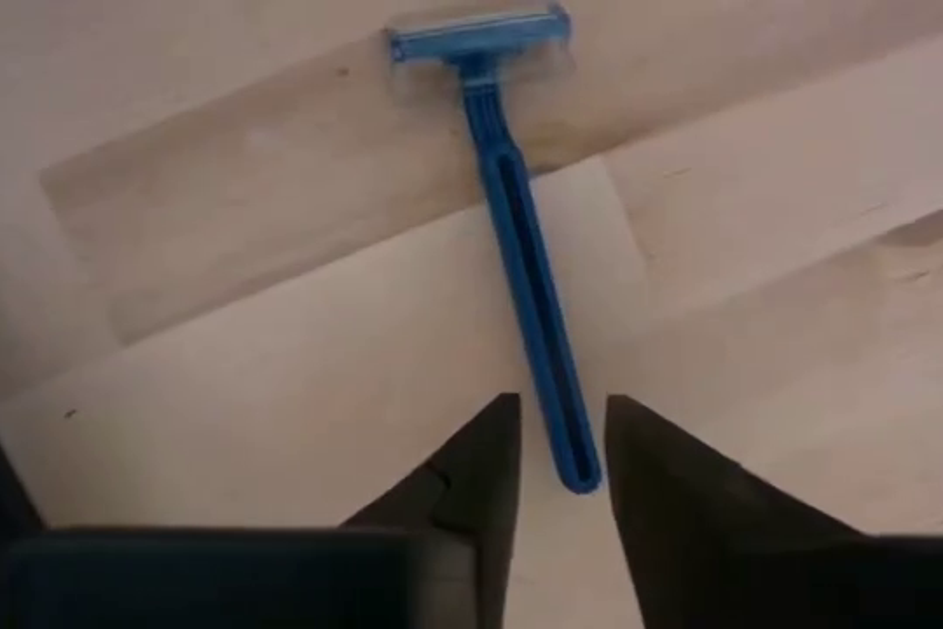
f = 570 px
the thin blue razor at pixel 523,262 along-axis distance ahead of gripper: 0.03m
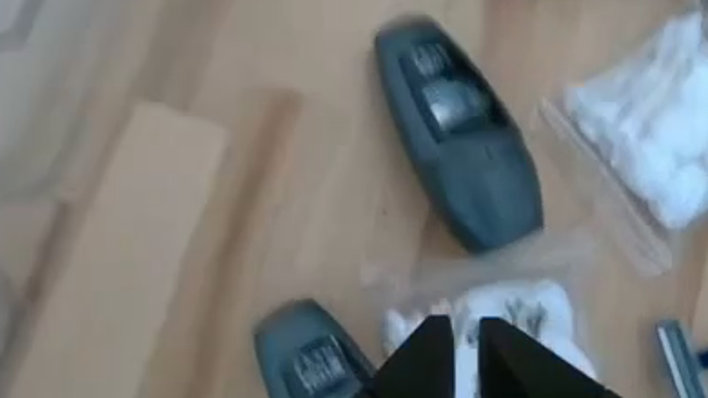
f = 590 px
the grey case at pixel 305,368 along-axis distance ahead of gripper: 0.10m
